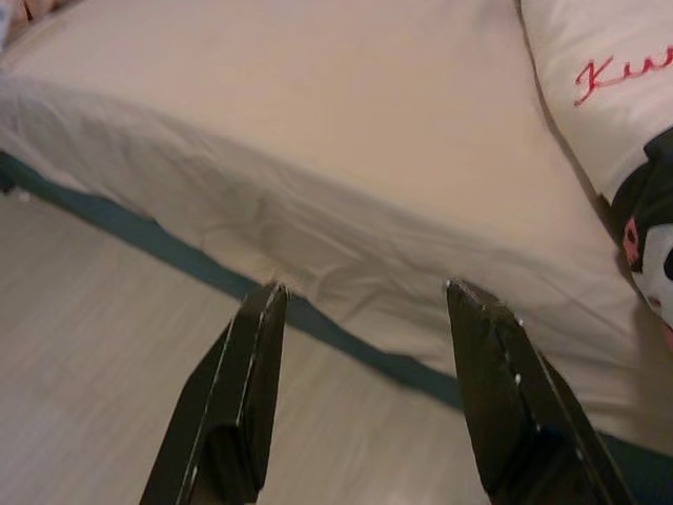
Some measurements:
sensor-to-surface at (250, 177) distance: 48.7 cm
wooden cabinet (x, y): No wooden cabinet visible
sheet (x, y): (347, 241)
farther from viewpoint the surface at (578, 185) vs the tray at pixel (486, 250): Can't see any tray
